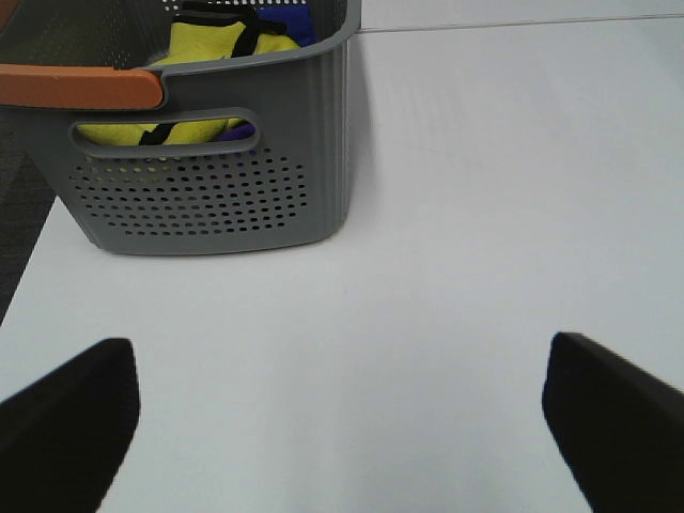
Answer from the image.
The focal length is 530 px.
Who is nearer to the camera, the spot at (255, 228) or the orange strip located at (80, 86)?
That's the orange strip located at (80, 86).
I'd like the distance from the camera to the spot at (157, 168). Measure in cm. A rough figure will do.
It's roughly 35 cm from the lens.
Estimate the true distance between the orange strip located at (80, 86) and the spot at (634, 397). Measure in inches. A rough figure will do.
I'd say 12 in.
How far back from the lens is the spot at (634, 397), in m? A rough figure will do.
Close to 0.09 m.
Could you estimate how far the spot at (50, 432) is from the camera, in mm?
88 mm, roughly.
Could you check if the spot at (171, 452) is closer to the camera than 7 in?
No.
